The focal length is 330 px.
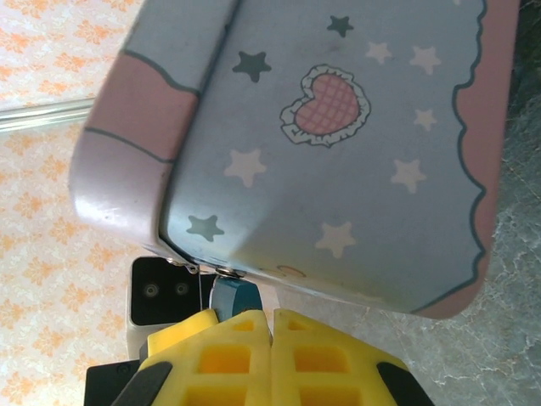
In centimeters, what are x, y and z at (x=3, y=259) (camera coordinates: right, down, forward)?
(-54.8, 11.6, 68.2)

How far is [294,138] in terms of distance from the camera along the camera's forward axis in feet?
0.211

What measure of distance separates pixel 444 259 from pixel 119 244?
2.483 feet

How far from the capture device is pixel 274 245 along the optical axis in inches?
2.66

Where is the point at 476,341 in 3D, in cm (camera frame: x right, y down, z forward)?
(9.6, 6.5, 15.3)

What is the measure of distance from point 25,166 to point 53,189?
0.266ft

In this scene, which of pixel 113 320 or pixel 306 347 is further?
pixel 113 320

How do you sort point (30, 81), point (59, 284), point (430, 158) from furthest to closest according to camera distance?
point (59, 284), point (30, 81), point (430, 158)

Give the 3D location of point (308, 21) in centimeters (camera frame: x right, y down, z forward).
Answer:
(0.8, -3.8, 6.9)

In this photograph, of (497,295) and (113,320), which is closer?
(497,295)

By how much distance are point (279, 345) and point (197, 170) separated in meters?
0.041

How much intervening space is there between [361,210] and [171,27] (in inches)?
2.05

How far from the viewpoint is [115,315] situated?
27.39 inches

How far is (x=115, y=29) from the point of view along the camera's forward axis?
0.560 m

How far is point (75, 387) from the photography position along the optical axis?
0.662 meters

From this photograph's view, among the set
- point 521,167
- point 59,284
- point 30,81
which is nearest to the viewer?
point 521,167

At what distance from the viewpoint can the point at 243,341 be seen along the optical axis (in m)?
0.073

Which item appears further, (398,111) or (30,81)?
(30,81)

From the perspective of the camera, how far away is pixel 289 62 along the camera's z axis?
0.220 ft

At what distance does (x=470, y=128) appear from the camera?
0.217ft

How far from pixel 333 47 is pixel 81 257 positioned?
0.775m

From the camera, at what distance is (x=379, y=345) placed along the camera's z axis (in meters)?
0.257
